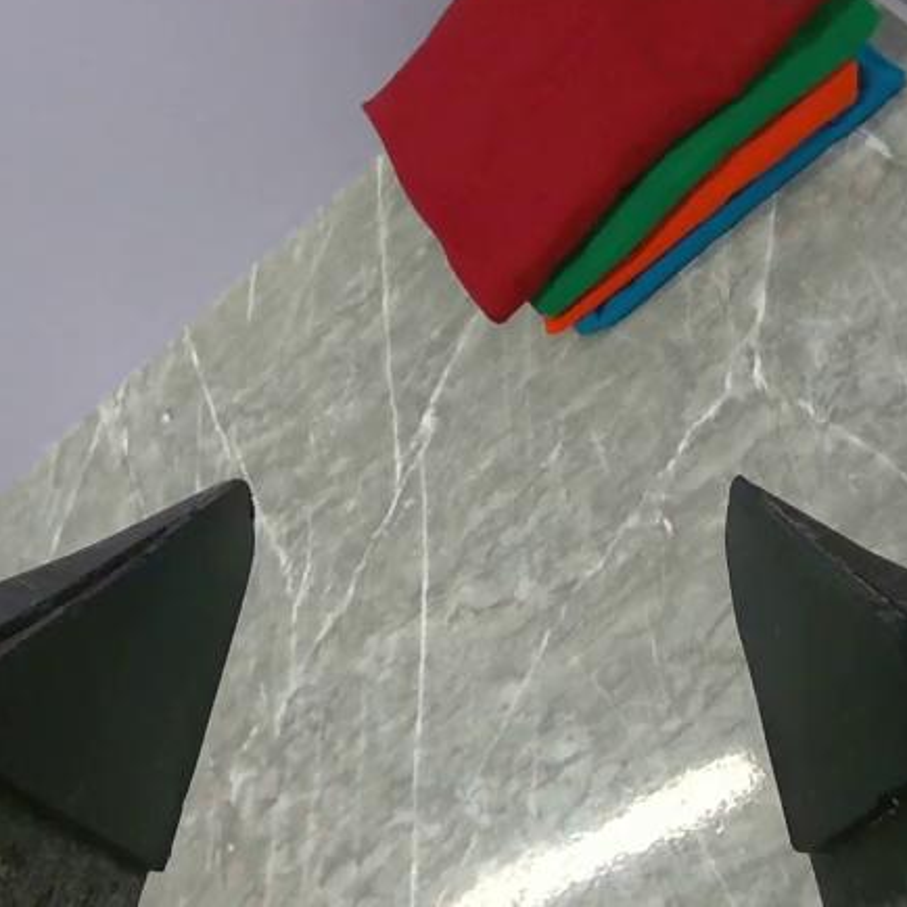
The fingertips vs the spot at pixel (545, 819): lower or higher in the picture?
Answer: In the picture, the fingertips appear higher than the spot at pixel (545, 819).
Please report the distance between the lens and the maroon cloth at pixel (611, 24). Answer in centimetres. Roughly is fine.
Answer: Around 43 cm.
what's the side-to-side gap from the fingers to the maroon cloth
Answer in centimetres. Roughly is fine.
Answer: That's 5 cm right.
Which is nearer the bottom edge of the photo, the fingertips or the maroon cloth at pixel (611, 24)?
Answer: The fingertips are closer to the bottom edge than the maroon cloth at pixel (611, 24).
